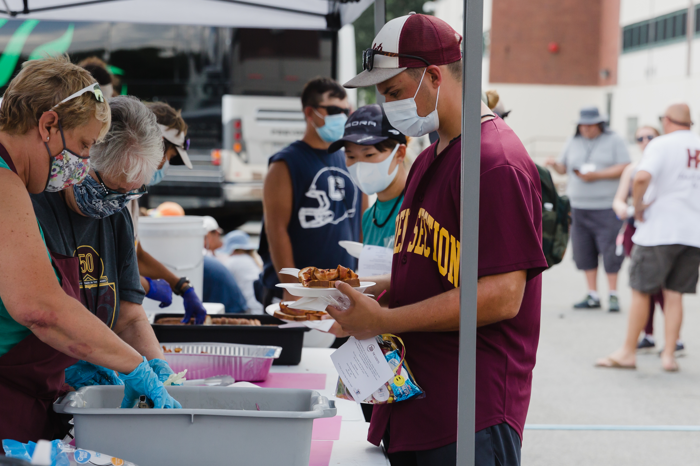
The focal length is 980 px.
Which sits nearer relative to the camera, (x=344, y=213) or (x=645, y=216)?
(x=344, y=213)

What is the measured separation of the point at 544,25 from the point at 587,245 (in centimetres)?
2767

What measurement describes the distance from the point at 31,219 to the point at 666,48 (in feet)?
100

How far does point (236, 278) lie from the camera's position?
6.65m

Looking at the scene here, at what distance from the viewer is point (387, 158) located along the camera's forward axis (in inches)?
162

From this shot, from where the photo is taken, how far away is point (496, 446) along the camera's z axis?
8.02 feet

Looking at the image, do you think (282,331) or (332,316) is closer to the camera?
(332,316)

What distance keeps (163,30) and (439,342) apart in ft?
34.4

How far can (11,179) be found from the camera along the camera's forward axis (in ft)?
7.22

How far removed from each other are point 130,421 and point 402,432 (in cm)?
74

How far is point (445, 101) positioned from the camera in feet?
8.43

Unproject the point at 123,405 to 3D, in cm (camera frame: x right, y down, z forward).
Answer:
(-56, 43, 240)

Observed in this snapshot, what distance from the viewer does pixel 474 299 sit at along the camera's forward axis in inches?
89.5

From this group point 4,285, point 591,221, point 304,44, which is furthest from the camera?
point 304,44

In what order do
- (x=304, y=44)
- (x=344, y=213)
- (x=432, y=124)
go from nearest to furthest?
(x=432, y=124)
(x=344, y=213)
(x=304, y=44)

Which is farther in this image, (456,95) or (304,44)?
(304,44)

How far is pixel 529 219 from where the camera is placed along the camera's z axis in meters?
2.35

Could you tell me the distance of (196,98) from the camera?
12.2 meters

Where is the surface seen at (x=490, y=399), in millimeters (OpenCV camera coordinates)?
(348, 415, 2443)

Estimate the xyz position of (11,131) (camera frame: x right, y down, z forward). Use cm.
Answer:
(-81, -24, 233)

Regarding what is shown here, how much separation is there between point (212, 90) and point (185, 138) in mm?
8016

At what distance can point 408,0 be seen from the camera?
34.6 m

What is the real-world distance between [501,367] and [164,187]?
33.6 feet
